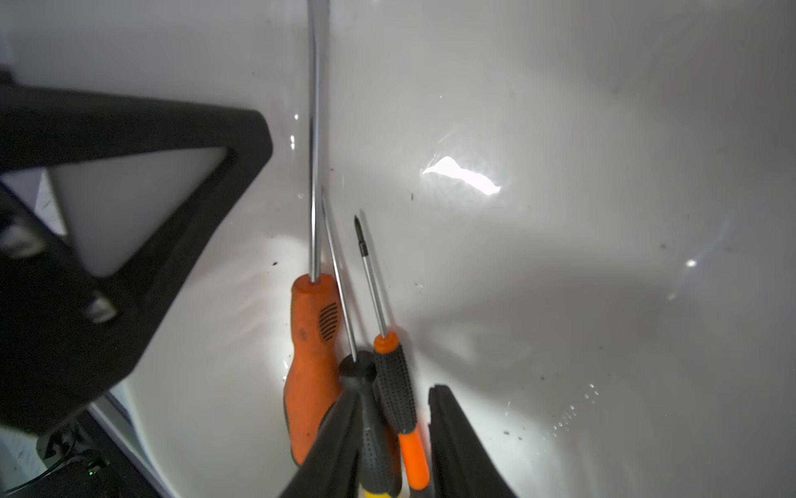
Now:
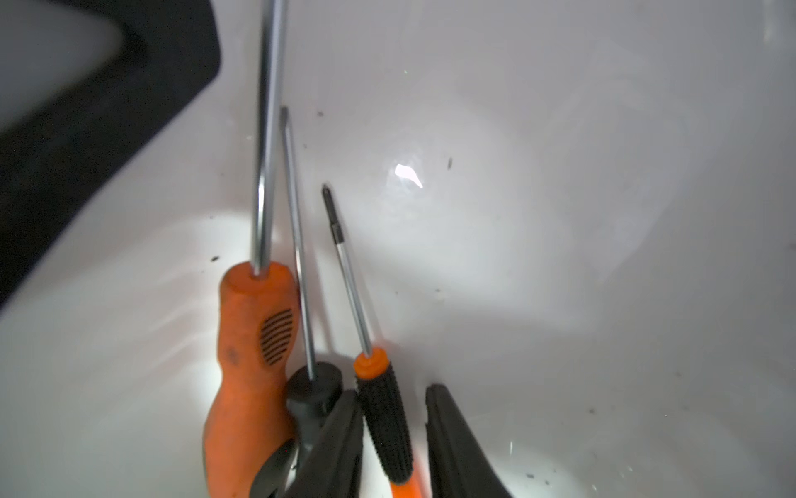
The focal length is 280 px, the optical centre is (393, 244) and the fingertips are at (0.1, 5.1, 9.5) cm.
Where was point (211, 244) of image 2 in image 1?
[272, 254]
